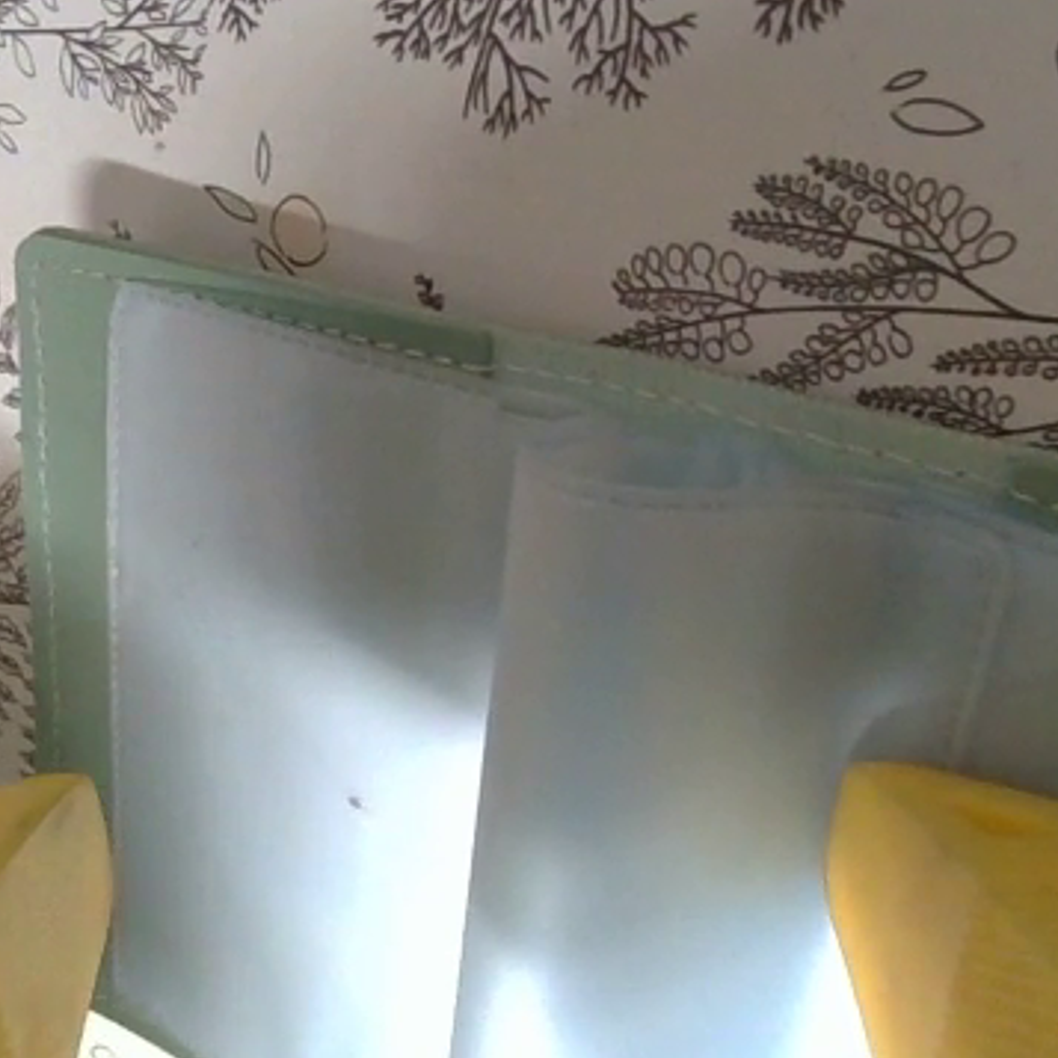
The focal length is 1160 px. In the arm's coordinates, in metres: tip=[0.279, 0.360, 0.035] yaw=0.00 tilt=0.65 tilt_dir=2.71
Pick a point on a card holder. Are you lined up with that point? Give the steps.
Card holder: pixel (472, 677)
Going straight down, the gripper lands at: (541, 766)
Gap right in the picture: about -0.008 m
Gap up in the picture: about 0.006 m
Picture right, in the arm's axes = (cos(yaw), sin(yaw)) = (cos(0.00), sin(0.00)) = (1.000, 0.000)
Picture up, in the arm's axes = (-sin(yaw), cos(yaw)) = (0.000, 1.000)
Move = gap right * picture right + gap up * picture up = -0.008 * (1.000, 0.000) + 0.006 * (0.000, 1.000) = (-0.008, 0.006) m
New position = tip + move = (0.279, 0.360) + (-0.008, 0.006) = (0.271, 0.366) m
Distance to move = sqrt((-0.008)^2 + 0.006^2) = 0.010 m
Lined up (within 0.02 m)? 0.010 < 0.02, so yes
